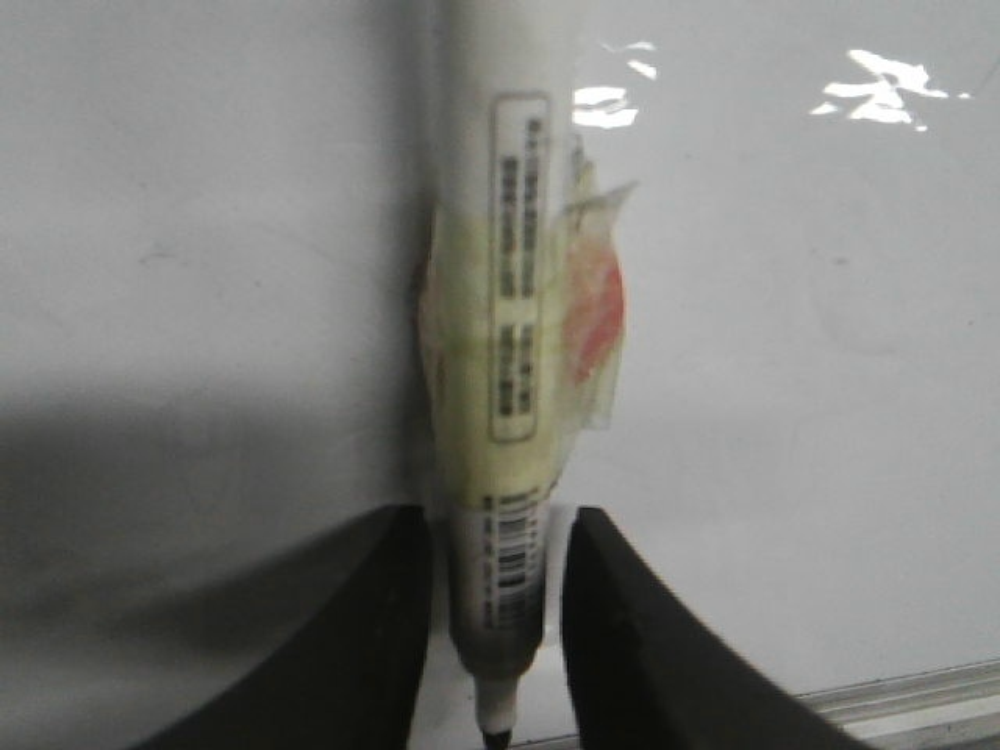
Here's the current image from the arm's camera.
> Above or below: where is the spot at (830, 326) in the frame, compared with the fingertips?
above
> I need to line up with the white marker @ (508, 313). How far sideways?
1mm to the right
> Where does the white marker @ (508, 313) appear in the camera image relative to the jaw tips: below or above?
above
